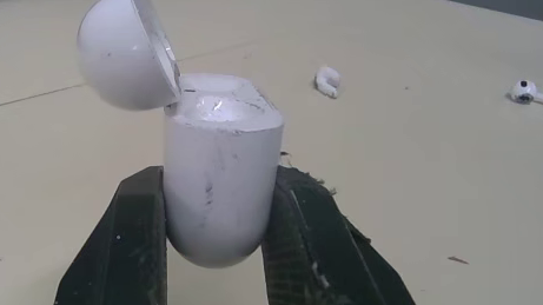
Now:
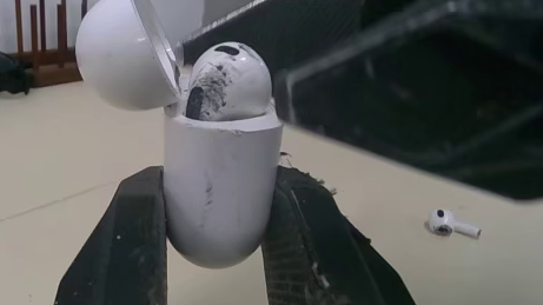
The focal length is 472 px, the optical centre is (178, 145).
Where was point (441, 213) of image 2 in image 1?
[524, 84]
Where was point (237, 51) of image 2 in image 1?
moved
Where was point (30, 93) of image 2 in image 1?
out of view
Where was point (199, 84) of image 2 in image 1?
moved
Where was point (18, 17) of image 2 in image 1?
out of view
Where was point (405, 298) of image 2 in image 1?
on the gripper
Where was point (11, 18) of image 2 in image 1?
out of view
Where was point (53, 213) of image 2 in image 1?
hidden
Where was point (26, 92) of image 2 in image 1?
out of view
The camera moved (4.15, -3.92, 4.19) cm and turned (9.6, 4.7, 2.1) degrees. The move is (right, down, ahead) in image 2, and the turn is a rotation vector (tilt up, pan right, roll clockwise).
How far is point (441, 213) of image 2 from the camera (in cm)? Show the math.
Same point in image 1: (524, 84)
Lens distortion: small
Corrected for the turn = (524, 84) rotated by (-9.6, -4.7, -2.1) degrees = (464, 153)
Parallax in y = 153 - 213 = -60 px
Pixels from centre = 153 - 145 = 8 px
Depth = (focal length * move down - pixels from centre * move ahead) / parallax = (472 * (-3.92) - 8 * 4.19) / (-60) = (-1850.24 - 33.52) / (-60) = -1883.76 / (-60) = 31.4 cm
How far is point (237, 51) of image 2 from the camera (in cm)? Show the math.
Same point in image 1: it moved, so can't triangulate
Depth: about 7.4 cm
